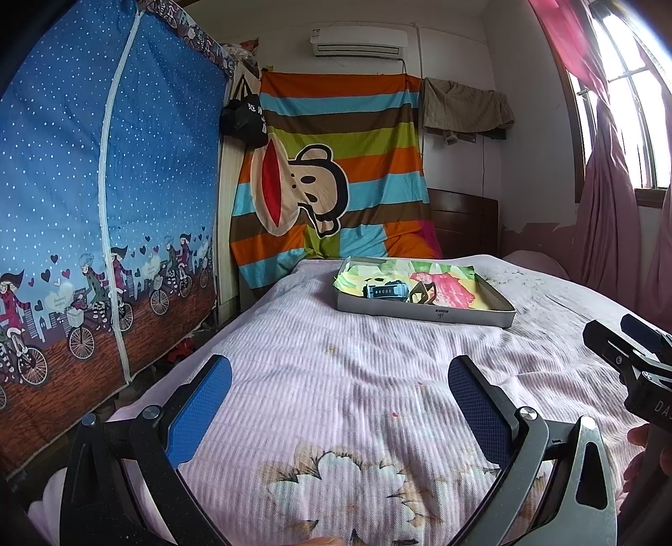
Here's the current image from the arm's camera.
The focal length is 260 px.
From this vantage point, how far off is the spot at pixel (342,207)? The camera is separated from the spot at pixel (342,207) by 160.7 cm.
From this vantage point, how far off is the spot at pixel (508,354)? The camera is separated from the spot at pixel (508,354) by 30.9 cm.
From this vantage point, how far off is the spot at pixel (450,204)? The camera is separated from the spot at pixel (450,204) by 172.4 cm.
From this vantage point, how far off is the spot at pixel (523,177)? The camera is separated from the spot at pixel (523,177) by 139.3 cm.
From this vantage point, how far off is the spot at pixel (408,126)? The camera is separated from the spot at pixel (408,126) by 159.2 cm.
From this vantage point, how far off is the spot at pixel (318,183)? The camera is separated from the spot at pixel (318,183) by 159.6 cm.
